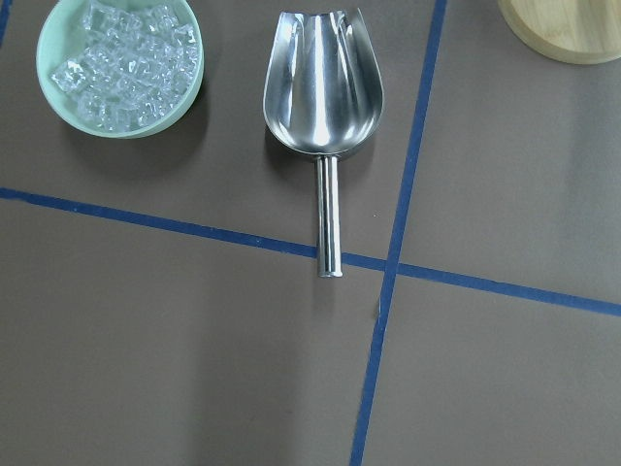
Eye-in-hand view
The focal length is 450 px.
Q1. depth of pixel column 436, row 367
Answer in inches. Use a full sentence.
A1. In camera coordinates, pixel column 436, row 367 has a depth of 15.0 inches.

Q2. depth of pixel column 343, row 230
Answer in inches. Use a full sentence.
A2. In camera coordinates, pixel column 343, row 230 has a depth of 15.4 inches.

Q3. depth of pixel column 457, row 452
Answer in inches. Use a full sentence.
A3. In camera coordinates, pixel column 457, row 452 has a depth of 14.7 inches.

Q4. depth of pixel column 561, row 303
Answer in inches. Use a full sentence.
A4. In camera coordinates, pixel column 561, row 303 has a depth of 14.9 inches.

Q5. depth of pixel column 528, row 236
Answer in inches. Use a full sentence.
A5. In camera coordinates, pixel column 528, row 236 has a depth of 15.1 inches.

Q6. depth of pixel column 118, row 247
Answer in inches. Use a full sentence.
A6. In camera coordinates, pixel column 118, row 247 has a depth of 15.8 inches.

